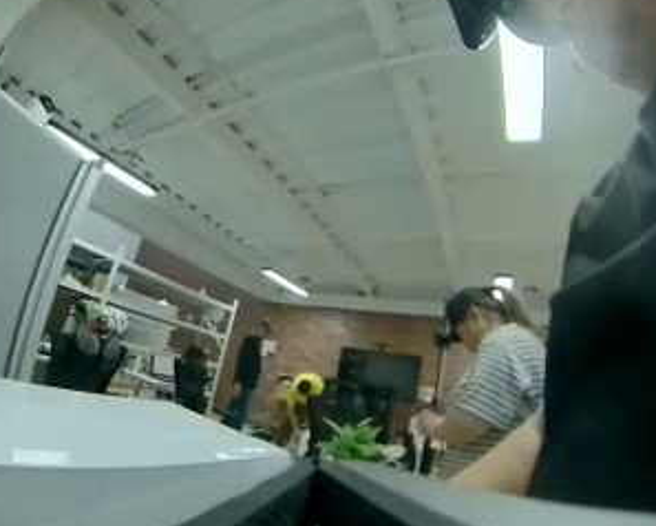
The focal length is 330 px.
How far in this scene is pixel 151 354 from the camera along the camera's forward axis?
3.052m

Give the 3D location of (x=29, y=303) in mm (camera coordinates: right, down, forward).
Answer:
(-628, 73, 549)

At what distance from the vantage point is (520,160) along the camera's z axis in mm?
2321

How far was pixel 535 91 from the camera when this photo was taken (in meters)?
1.340

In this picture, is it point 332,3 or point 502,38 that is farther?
point 332,3

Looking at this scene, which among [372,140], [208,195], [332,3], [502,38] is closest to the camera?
[502,38]

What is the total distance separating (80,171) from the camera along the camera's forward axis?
2.165 ft

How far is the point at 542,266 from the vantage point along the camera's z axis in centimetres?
370.0

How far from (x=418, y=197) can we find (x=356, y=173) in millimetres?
627

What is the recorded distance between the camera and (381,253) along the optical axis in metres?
4.156

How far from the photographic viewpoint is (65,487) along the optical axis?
0.613ft

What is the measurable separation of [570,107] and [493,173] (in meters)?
0.835

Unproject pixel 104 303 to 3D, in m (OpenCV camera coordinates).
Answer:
(-2.193, 0.370, 2.864)

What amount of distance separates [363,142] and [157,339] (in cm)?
336.4

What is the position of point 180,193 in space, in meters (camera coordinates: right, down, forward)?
(-1.719, -0.845, 3.690)

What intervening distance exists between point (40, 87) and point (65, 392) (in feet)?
10.819

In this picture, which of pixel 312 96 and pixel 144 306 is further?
pixel 144 306

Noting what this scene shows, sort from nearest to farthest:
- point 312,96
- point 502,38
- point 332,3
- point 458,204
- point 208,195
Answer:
point 502,38, point 332,3, point 312,96, point 458,204, point 208,195

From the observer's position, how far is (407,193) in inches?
119.97

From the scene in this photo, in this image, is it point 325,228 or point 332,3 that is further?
point 325,228

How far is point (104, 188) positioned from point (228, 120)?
6.548 ft

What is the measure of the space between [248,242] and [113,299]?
1.891 m

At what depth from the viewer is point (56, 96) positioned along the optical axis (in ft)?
7.664
